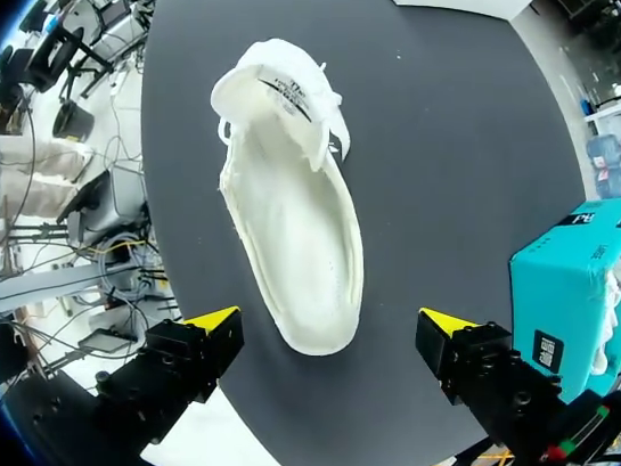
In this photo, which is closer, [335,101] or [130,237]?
[335,101]

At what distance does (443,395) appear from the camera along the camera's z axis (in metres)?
0.242

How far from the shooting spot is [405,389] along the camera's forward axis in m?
0.243

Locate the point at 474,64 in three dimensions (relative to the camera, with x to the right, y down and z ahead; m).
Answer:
(0.236, -0.251, 0.227)

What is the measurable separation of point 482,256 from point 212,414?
58.74 inches

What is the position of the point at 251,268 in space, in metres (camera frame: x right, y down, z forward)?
(-0.062, 0.037, 0.245)

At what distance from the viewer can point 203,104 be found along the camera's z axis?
0.242 m

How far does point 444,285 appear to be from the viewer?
238mm

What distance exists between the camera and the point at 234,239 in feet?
0.805

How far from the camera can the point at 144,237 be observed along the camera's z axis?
2.842 ft

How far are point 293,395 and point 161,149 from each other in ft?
1.124

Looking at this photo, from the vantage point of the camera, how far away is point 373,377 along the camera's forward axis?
9.60 inches

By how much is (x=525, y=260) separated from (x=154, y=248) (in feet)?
3.736

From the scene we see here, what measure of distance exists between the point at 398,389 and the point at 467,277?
0.165 metres

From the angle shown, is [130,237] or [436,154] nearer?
[436,154]

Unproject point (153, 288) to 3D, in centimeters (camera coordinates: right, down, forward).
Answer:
(-70.0, 24.7, 88.4)

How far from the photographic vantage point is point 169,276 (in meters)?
0.250

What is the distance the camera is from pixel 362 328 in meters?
0.242

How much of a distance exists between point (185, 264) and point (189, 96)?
0.681ft

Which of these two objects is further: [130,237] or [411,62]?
[130,237]

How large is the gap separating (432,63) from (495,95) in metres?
0.108
